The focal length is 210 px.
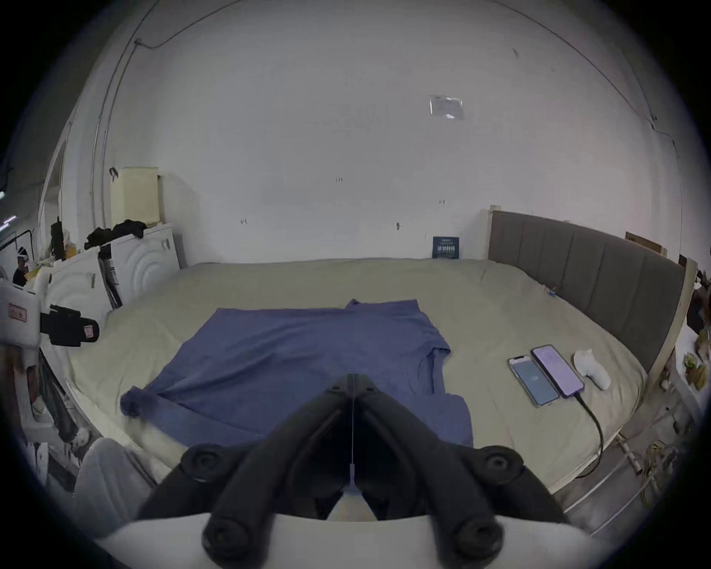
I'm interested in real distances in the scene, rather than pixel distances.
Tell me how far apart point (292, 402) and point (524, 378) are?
46.0cm

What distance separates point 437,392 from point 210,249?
1.60m

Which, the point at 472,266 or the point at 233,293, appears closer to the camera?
the point at 233,293

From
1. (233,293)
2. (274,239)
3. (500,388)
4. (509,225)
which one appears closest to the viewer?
(500,388)

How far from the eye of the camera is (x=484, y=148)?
3.215 ft

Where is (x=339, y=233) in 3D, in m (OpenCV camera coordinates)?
(-0.095, -0.307, 1.226)

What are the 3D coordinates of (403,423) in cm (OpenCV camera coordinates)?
(1.7, 5.0, 6.4)

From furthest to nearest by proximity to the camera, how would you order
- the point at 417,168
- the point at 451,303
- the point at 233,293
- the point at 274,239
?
the point at 274,239
the point at 417,168
the point at 233,293
the point at 451,303

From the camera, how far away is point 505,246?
0.93 m

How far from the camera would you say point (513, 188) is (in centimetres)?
105.0

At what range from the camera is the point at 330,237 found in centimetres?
123.7

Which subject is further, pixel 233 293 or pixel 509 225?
pixel 509 225

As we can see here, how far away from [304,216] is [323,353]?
97.2cm

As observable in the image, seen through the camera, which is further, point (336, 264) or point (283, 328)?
point (336, 264)

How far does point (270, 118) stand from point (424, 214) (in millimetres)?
1142

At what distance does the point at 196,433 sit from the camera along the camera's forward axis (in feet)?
0.71

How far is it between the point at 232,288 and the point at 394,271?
72.0cm

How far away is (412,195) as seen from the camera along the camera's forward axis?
1.13 meters

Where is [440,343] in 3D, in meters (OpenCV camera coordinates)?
(0.194, 0.133, 0.442)

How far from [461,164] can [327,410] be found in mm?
1399

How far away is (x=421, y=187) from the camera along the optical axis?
111.0 centimetres

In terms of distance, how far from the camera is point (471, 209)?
1.13 metres

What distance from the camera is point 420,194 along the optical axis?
112.6cm
